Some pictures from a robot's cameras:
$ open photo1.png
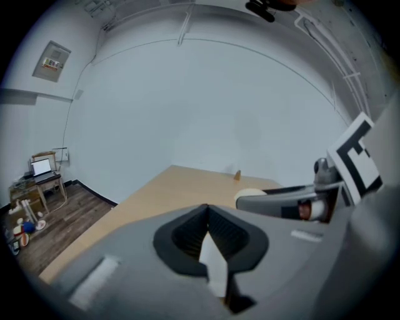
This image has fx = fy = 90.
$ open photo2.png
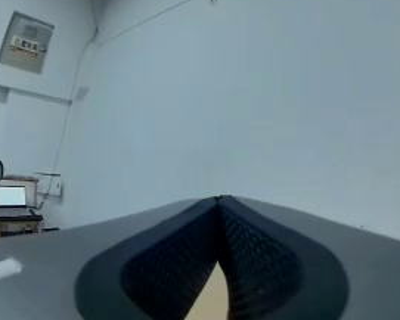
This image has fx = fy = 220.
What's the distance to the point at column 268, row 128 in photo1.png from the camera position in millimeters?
729 millimetres
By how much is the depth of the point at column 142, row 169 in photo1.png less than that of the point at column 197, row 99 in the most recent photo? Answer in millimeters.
364 millimetres
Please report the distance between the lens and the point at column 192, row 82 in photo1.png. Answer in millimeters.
662 millimetres
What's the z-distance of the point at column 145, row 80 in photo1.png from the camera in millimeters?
644 millimetres
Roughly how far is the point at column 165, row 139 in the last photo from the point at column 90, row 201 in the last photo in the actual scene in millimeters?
1039 millimetres
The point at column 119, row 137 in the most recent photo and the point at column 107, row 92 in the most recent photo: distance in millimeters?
458 millimetres
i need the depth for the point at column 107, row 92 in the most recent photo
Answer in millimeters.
1755 millimetres
